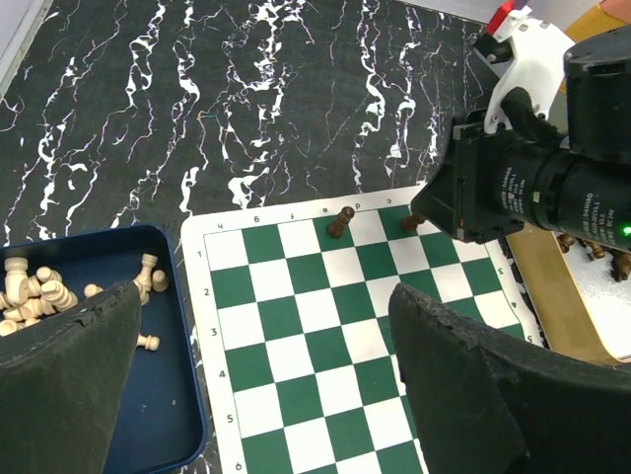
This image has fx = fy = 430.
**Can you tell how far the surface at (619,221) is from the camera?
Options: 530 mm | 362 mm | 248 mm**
248 mm

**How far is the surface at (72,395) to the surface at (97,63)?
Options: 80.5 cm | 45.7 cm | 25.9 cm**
45.7 cm

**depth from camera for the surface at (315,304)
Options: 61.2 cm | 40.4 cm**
40.4 cm

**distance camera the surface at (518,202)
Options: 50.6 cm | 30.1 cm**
30.1 cm

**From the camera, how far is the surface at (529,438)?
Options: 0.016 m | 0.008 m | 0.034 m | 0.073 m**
0.073 m

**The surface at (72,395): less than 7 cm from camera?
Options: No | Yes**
No

